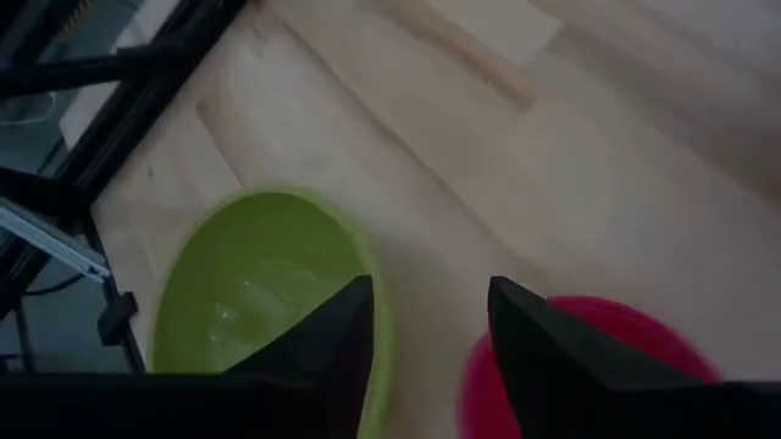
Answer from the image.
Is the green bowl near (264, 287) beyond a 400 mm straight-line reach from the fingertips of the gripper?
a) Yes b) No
b)
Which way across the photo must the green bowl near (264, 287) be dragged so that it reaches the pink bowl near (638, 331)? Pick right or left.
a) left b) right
b)
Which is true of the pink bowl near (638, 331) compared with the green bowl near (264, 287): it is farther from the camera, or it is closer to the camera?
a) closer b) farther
a)
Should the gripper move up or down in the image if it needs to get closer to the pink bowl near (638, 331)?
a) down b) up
a)
